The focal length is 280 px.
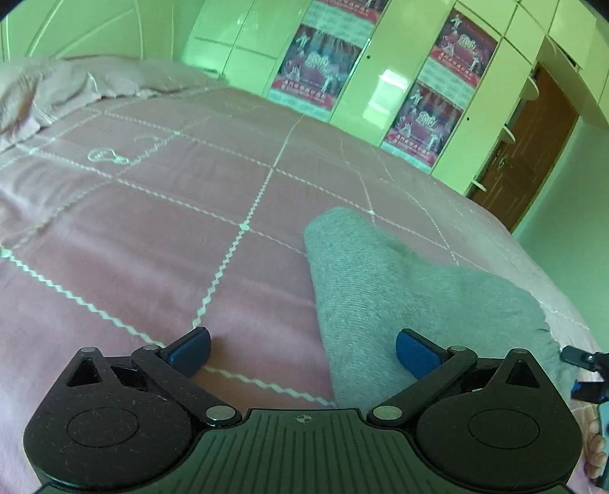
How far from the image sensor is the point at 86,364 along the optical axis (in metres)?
0.070

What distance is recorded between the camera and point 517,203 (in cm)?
215.9

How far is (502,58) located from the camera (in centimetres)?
113.0

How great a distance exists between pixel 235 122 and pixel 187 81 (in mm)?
467

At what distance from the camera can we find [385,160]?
0.870 meters

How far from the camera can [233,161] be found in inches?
13.29

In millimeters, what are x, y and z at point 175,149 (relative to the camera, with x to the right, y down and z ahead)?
(-159, -139, 303)

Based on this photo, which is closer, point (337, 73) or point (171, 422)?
point (171, 422)

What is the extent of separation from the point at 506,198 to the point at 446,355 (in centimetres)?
280.7

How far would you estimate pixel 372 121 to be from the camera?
149.7 centimetres

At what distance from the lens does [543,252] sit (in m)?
2.030

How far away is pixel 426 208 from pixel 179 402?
1.988 ft

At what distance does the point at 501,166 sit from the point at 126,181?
8.745 ft

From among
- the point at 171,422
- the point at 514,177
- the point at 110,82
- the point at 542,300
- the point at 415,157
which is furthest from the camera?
the point at 514,177

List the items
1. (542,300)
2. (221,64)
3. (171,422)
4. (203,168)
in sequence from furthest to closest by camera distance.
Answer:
(221,64), (542,300), (203,168), (171,422)

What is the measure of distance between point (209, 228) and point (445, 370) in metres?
0.199

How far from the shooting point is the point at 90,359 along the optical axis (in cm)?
7.1

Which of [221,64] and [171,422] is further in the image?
[221,64]

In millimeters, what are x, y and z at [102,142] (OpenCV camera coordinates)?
(-244, -145, 254)

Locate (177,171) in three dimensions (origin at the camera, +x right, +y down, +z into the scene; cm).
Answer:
(-13.5, -9.7, 26.8)

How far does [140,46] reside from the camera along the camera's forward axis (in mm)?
804

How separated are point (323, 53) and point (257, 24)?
16.60 inches

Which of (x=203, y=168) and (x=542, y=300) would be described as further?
(x=542, y=300)
